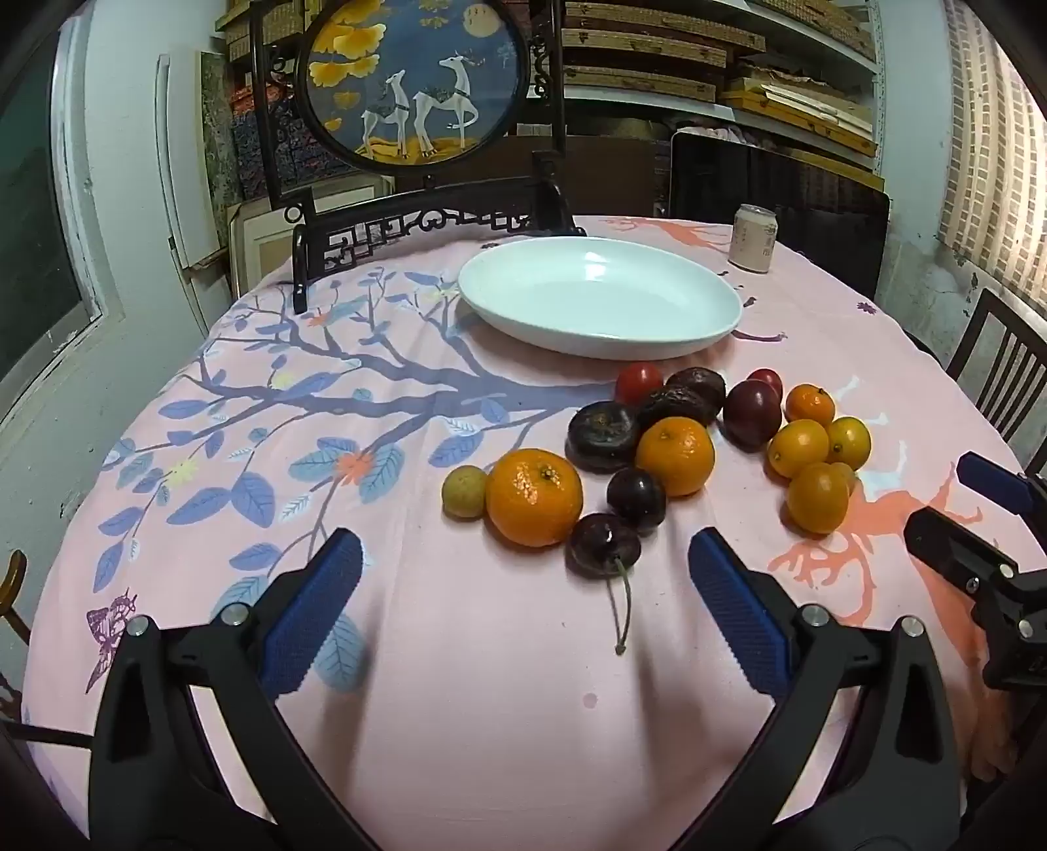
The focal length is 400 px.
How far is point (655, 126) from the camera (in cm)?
103.3
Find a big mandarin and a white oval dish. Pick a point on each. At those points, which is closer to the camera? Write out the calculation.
Big mandarin: at (532, 486), depth ≈ 16.8 cm
White oval dish: at (590, 296), depth ≈ 37.2 cm
Compare the depths: 16.8 < 37.2
Answer: big mandarin
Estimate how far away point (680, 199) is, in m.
1.040
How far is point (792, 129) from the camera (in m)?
0.896
